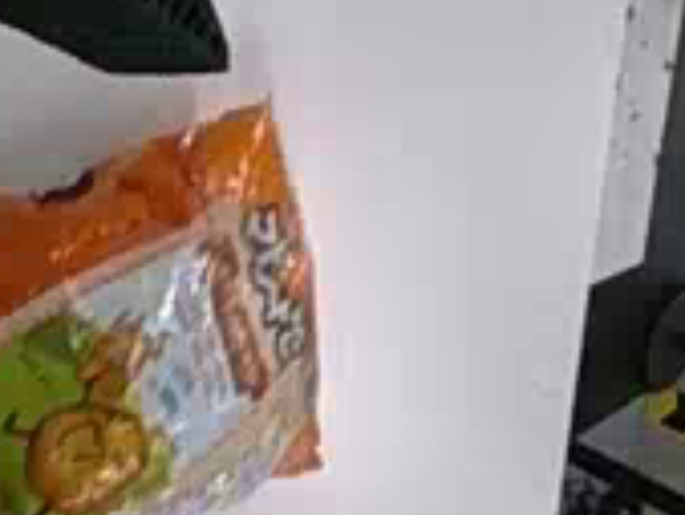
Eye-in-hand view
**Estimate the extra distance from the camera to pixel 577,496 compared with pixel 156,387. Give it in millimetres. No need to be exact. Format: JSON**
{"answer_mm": 2013}

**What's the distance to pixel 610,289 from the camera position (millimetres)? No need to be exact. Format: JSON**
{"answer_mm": 2119}

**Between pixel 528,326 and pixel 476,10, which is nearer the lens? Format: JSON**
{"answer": "pixel 476,10"}

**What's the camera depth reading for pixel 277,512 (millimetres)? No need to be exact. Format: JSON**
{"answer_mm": 448}

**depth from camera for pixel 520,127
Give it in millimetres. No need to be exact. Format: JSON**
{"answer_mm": 477}

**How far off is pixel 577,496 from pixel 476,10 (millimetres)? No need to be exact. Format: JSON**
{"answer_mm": 2100}

